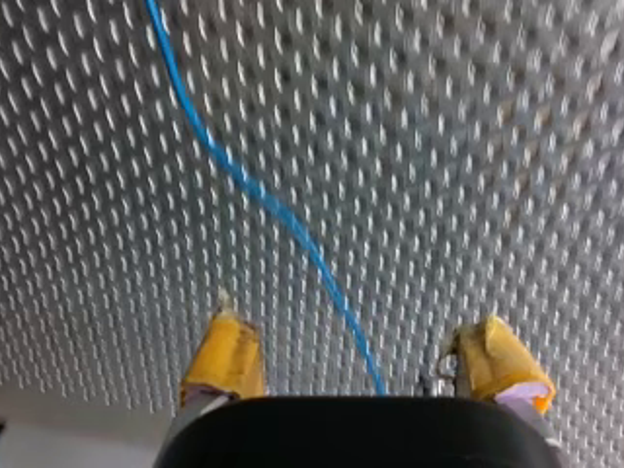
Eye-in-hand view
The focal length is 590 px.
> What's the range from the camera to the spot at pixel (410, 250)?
around 37.4 cm
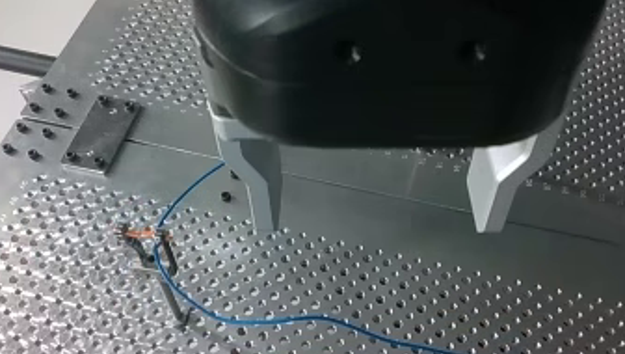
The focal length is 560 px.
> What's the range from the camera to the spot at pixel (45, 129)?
around 64.1 cm
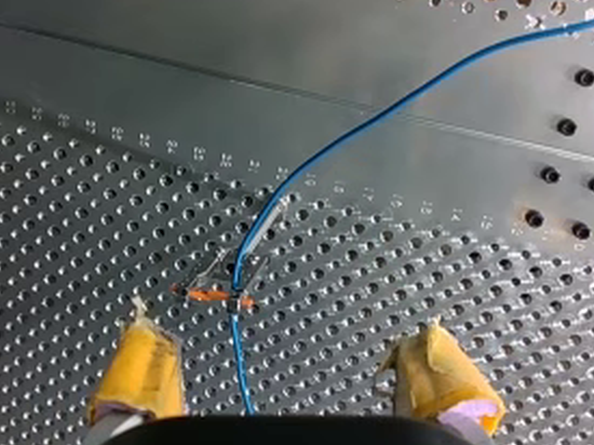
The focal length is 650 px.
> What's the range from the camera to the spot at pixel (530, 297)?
around 44.7 cm
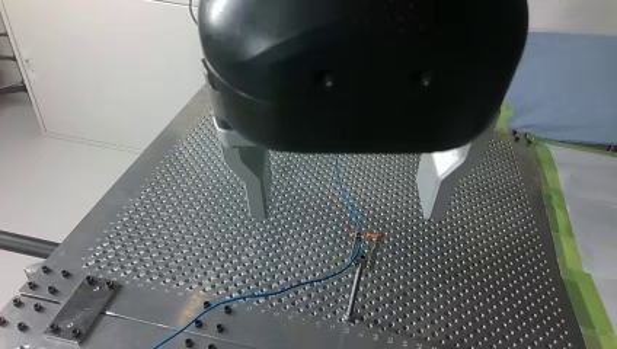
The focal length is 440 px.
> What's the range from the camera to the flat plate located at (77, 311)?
around 58.9 cm
